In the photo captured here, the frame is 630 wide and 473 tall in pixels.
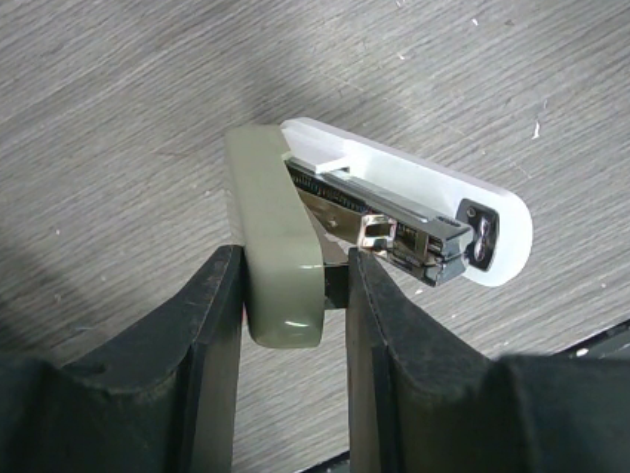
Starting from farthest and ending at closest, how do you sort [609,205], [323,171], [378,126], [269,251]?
[609,205] → [378,126] → [323,171] → [269,251]

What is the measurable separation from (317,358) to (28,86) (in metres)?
0.186

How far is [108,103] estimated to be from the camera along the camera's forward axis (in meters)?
0.246

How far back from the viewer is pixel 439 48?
247 millimetres

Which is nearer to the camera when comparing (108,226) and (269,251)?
(269,251)

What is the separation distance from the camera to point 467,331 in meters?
0.300

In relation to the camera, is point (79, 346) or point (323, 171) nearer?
point (323, 171)

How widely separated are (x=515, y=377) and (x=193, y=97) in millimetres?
230

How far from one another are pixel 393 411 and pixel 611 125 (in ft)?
0.808

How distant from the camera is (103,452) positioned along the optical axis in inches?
1.89

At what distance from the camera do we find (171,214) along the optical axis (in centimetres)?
26.6

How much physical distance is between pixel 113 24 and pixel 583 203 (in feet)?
0.748

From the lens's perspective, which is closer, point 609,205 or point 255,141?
point 255,141

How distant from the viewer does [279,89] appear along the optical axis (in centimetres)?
24.9

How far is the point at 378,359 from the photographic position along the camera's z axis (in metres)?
0.080

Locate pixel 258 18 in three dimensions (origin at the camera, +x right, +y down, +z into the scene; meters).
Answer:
(-0.024, -0.091, 0.237)

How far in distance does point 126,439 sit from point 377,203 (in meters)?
0.124

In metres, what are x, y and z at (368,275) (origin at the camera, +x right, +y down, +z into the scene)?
(0.011, 0.008, 0.121)

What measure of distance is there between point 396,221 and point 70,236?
0.567ft

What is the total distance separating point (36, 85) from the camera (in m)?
0.241

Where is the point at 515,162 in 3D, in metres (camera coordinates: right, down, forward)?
(0.092, -0.034, 0.268)

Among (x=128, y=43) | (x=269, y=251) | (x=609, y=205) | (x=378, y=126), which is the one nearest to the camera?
(x=269, y=251)

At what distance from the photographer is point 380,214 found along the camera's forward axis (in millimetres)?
163
